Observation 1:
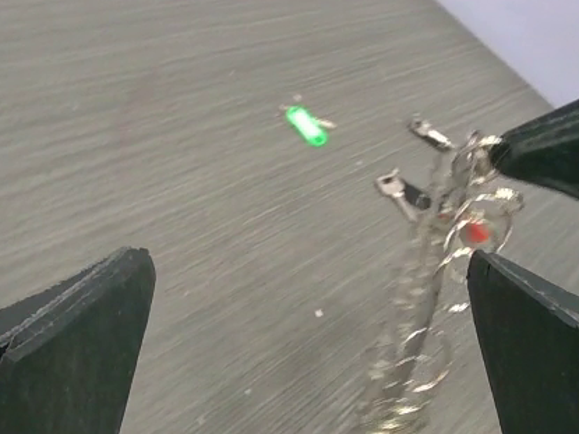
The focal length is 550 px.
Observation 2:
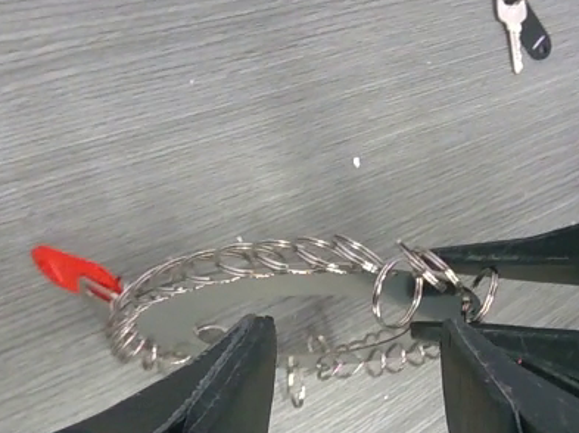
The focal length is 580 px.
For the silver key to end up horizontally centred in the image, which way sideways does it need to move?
left
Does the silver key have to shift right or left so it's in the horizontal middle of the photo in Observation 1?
left
